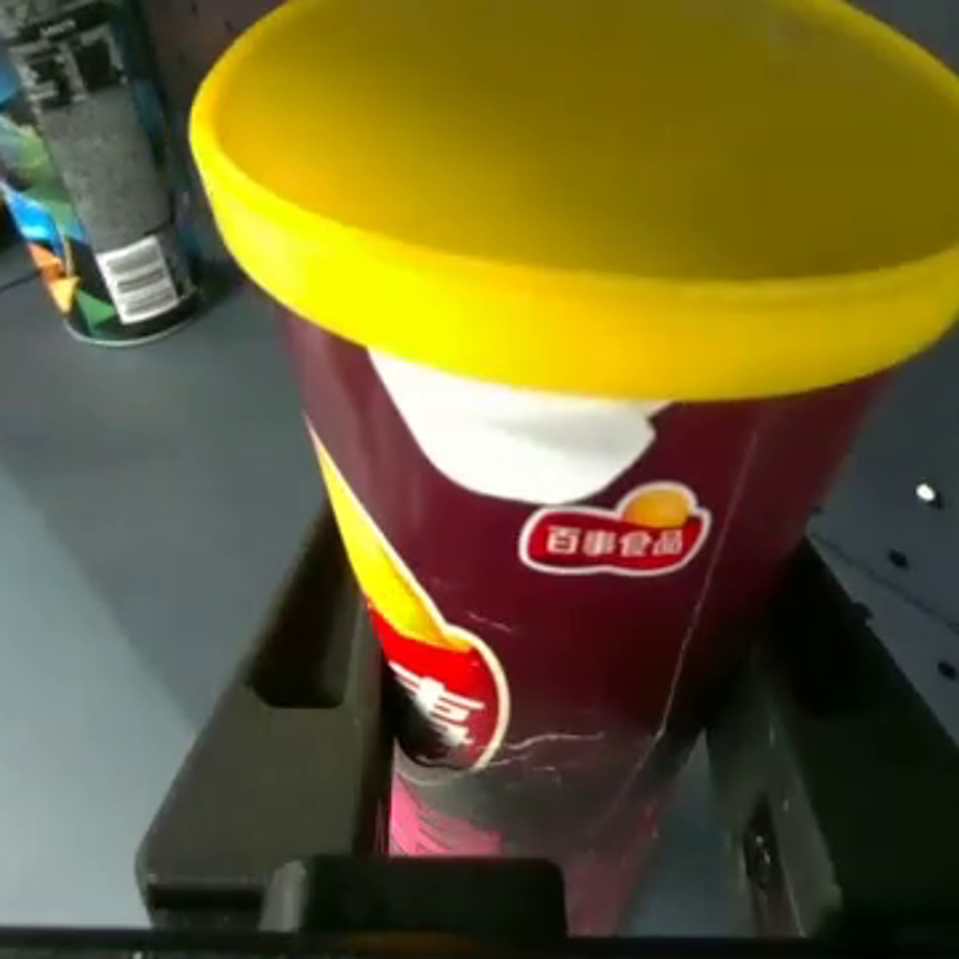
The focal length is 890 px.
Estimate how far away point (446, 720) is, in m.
0.086
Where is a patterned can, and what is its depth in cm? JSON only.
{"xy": [38, 57], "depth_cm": 29.1}
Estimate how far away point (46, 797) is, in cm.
25.2
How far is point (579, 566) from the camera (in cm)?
6.7
